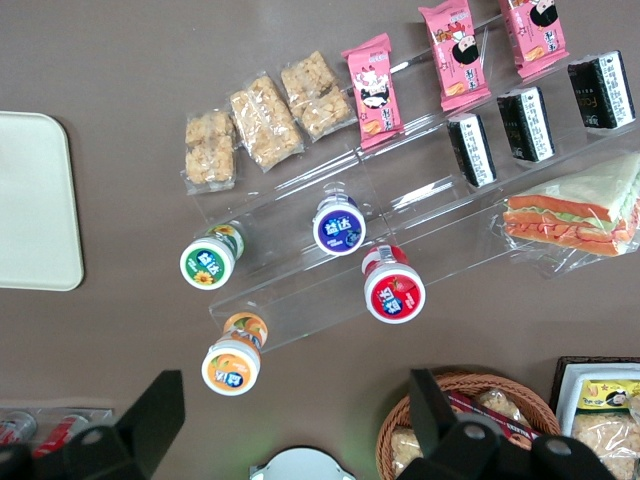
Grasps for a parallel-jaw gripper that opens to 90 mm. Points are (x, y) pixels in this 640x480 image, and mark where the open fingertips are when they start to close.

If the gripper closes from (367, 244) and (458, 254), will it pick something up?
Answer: No

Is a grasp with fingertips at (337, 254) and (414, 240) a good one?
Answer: No

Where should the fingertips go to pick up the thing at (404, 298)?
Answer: [[354, 296], [427, 270]]

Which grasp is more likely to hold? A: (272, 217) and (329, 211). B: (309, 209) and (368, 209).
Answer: B

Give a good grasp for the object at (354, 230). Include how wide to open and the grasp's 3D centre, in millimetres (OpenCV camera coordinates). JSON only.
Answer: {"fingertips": [[312, 246], [371, 206]], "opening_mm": 79, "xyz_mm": [19, -16, 428]}

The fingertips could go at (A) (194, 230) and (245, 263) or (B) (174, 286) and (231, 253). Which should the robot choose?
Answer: A

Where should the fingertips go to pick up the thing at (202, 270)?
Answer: [[188, 235], [237, 280]]

